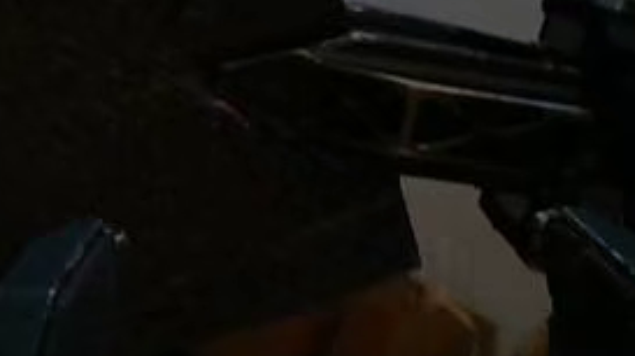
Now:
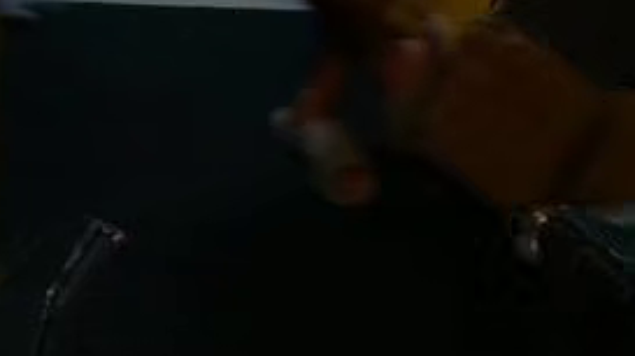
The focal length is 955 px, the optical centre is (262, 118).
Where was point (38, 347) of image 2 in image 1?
on the gripper
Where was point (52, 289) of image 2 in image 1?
on the gripper
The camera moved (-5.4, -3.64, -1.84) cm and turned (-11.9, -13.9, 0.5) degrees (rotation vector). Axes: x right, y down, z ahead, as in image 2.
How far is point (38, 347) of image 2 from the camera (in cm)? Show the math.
Same point in image 1: it moves with the camera, so can't triangulate
Estimated depth ≈ 8.0 cm
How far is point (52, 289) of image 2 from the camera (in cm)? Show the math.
Same point in image 1: it moves with the camera, so can't triangulate
Estimated depth ≈ 8.4 cm
